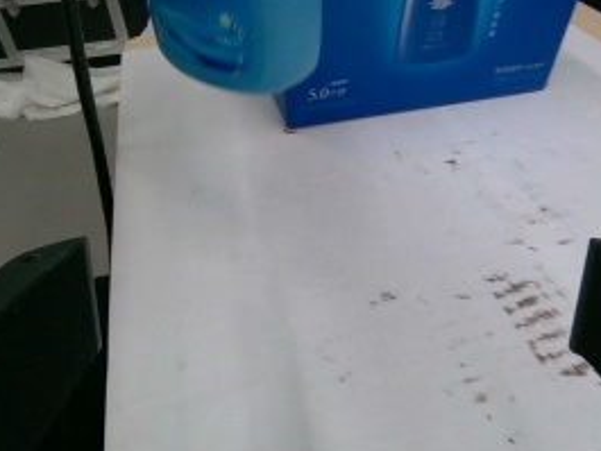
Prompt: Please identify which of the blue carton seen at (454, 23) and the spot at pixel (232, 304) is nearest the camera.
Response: spot at pixel (232, 304)

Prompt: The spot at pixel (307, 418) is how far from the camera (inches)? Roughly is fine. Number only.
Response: 10

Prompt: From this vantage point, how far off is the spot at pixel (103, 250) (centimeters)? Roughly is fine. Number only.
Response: 122

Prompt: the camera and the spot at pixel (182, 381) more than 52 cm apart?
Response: No.

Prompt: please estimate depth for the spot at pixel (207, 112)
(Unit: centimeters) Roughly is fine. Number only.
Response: 45

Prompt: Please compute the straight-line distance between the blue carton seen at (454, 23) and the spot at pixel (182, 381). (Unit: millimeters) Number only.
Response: 332

